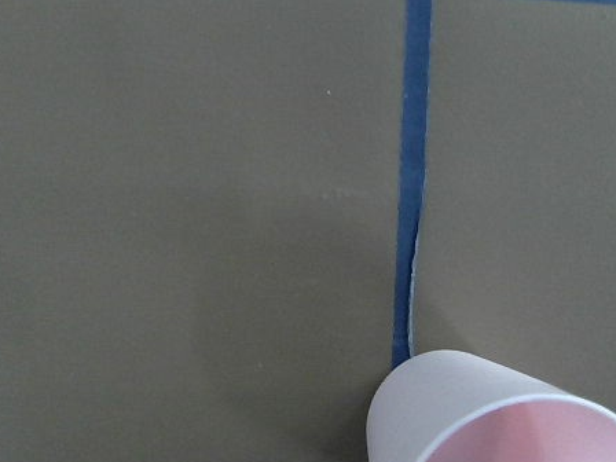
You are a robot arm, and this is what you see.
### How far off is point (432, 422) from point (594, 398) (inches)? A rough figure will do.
About 4 inches apart.

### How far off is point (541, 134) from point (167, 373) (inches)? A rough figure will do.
About 7 inches apart.

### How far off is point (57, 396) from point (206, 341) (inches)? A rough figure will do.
About 2 inches apart.

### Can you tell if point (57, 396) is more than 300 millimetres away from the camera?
no

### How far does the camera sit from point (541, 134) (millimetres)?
240 millimetres.

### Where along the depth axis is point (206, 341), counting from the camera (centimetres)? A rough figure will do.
It's roughly 24 centimetres from the lens.

